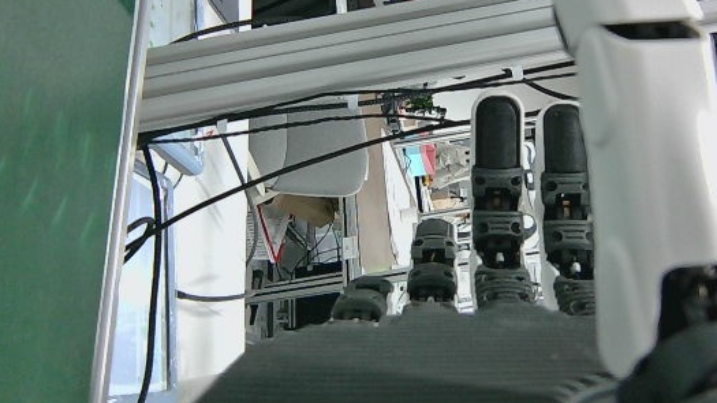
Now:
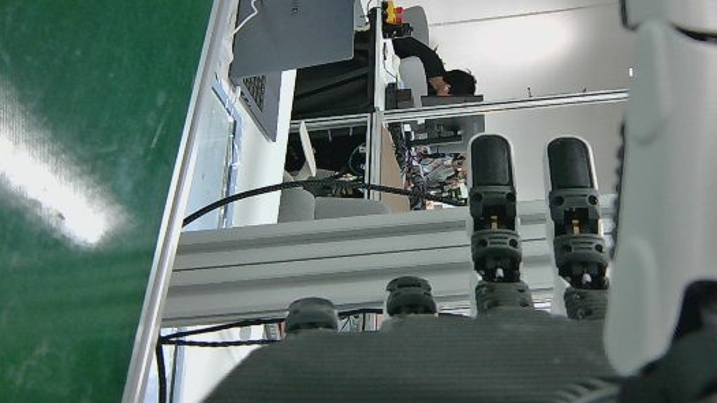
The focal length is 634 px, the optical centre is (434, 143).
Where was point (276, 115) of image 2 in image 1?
[237, 7]
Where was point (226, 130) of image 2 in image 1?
[187, 3]
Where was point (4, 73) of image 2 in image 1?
out of view
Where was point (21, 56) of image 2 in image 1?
out of view
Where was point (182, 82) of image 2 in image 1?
out of view
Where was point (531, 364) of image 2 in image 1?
on the gripper
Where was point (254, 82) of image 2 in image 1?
out of view
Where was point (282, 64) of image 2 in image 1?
out of view
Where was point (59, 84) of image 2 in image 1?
out of view
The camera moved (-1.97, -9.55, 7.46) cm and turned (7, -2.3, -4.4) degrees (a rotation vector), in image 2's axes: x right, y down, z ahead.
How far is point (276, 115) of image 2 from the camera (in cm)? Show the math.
Match in image 1: (237, 7)
Lens distortion: small
Without the rotation = (237, 7) rotated by (-7, 2.3, 4.4) degrees = (276, 74)
Parallax in y = 74 - 115 = -41 px
Pixels from centre = 74 - 143 = -69 px
Depth = (focal length * move down - pixels from centre * move ahead) / parallax = (634 * (-9.55) - (-69) * 7.46) / (-41) = (-6054.7 - (-514.74)) / (-41) = -5539.96 / (-41) = 135.1 cm
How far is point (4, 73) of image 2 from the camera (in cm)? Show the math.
Match in image 1: out of view, so can't triangulate
Depth by eye ≈ 20.3 cm
